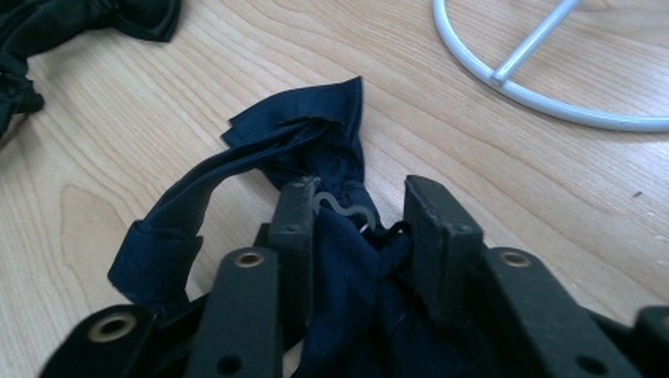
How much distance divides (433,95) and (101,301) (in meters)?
0.14

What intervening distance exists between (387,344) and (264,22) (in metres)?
0.15

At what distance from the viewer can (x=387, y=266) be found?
8.8 centimetres

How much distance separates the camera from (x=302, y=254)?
0.07m

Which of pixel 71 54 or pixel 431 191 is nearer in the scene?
pixel 431 191

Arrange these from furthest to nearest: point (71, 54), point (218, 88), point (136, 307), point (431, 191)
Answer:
point (71, 54), point (218, 88), point (431, 191), point (136, 307)

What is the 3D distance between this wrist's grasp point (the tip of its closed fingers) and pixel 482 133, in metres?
0.06

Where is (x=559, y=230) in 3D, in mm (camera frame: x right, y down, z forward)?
(71, 13, 107)

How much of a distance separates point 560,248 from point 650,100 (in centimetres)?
7.3

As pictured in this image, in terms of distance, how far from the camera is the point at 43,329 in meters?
0.11

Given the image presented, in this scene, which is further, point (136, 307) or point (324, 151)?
point (324, 151)

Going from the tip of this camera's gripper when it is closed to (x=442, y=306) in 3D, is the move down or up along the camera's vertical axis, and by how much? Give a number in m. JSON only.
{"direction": "down", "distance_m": 0.019}

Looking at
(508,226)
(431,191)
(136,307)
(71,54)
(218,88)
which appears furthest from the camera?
(71,54)

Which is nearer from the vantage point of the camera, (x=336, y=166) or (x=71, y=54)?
(x=336, y=166)

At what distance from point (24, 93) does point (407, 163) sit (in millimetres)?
161

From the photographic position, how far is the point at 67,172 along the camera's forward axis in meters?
0.14

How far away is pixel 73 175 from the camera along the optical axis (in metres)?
0.13

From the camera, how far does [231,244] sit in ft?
0.38

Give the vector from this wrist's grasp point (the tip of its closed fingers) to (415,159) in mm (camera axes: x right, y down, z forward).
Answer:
(21, -17, 11)

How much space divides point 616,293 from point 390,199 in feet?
0.23

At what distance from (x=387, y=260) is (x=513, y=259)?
1.19 inches

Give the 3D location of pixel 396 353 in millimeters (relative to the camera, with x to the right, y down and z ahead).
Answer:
(15, 38, 79)

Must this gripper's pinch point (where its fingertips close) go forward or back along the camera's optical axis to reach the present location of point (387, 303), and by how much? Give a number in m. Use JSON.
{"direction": "back", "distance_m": 0.027}

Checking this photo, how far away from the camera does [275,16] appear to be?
0.555 feet

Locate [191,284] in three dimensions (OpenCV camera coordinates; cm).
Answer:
(-4.2, 2.8, 10.1)

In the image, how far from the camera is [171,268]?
0.08m

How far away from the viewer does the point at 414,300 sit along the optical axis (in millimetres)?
85
